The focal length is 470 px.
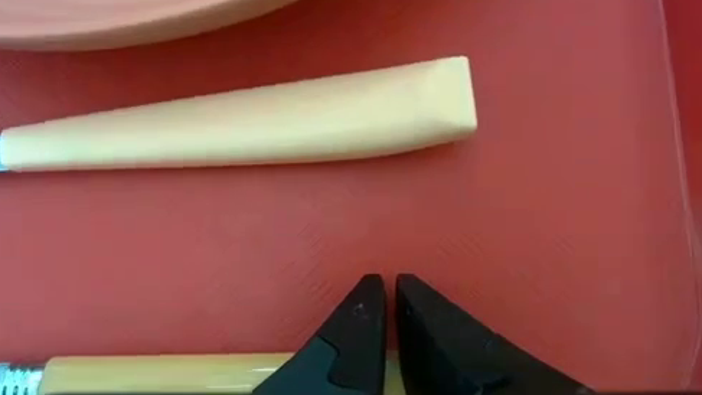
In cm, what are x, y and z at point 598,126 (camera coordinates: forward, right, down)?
(10.8, 5.7, -1.6)

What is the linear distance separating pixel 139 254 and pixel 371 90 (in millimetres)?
68

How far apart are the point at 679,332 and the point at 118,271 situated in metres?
0.13

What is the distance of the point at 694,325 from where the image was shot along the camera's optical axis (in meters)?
0.10

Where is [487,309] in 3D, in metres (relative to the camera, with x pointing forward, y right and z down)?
(0.106, 0.031, 0.026)

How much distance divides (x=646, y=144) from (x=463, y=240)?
4.8 centimetres

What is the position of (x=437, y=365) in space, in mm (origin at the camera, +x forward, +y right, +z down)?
(72, 13, 26)

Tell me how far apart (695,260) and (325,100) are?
0.299 ft

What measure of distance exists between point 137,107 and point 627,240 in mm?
115

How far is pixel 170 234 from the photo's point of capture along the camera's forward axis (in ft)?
0.37

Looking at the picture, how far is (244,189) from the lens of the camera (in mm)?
111

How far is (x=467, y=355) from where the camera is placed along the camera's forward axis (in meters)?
0.07

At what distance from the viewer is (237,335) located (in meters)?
0.11

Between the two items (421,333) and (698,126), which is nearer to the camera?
(421,333)

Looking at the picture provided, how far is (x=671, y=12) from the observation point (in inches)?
4.43

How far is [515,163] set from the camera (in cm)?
10.8

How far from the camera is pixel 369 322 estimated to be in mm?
78

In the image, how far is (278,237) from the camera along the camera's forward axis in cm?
11.0

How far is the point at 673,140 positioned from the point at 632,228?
0.90 inches

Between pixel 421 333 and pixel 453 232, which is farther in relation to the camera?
pixel 453 232

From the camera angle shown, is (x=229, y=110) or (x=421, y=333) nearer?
(x=421, y=333)
